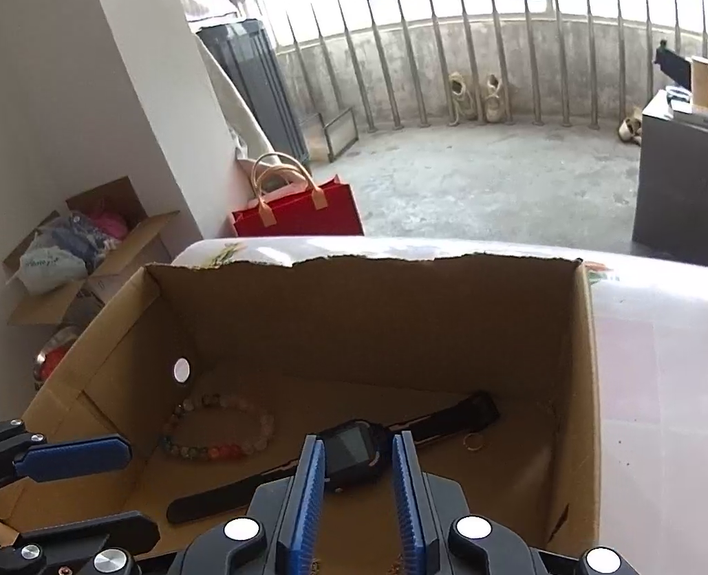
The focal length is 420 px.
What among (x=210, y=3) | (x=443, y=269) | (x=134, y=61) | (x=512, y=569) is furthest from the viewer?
(x=210, y=3)

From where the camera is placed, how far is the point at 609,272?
295 mm

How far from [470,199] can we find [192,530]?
1.373 m

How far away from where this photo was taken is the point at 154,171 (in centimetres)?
99.0

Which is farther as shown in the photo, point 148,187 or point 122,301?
point 148,187

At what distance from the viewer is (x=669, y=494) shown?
154mm

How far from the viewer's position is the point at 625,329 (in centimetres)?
24.8

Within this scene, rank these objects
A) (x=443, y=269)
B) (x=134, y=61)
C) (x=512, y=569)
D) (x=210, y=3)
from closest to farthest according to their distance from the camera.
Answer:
(x=512, y=569) → (x=443, y=269) → (x=134, y=61) → (x=210, y=3)

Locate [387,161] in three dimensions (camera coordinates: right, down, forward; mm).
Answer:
(143, -550, 1772)

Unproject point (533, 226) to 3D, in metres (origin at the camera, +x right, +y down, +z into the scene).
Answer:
(0.552, -0.202, 1.220)

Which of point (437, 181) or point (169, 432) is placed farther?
point (437, 181)

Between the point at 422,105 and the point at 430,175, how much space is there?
0.539 meters

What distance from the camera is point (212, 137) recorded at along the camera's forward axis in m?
1.125

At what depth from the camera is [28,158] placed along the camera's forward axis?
1.030 m

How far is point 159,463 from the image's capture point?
253 mm

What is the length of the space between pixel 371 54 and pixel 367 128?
39.9cm

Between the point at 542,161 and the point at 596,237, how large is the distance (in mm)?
494

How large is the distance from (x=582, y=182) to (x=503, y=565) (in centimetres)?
154.3

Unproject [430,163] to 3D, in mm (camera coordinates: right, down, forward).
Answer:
(308, -515, 1666)

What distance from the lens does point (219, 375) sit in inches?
11.96

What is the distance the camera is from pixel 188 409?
0.284 m

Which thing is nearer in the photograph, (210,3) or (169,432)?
(169,432)

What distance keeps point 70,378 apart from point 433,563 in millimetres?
235
